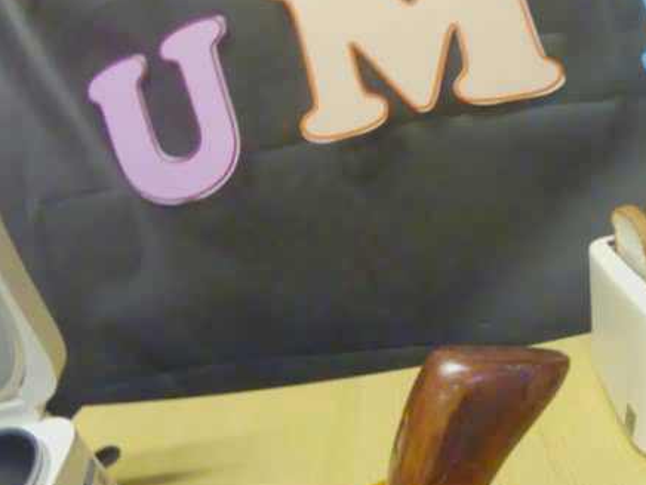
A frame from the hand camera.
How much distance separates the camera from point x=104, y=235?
76.4 centimeters
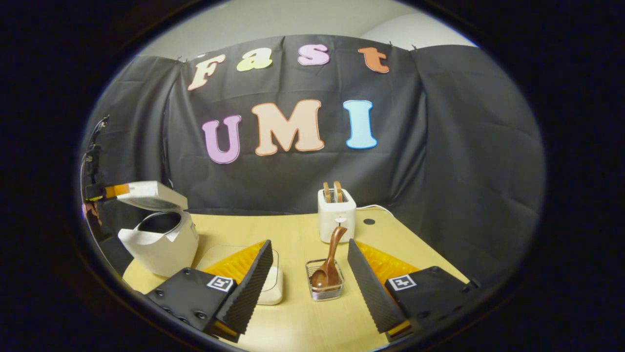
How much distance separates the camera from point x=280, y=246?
50.7 centimeters
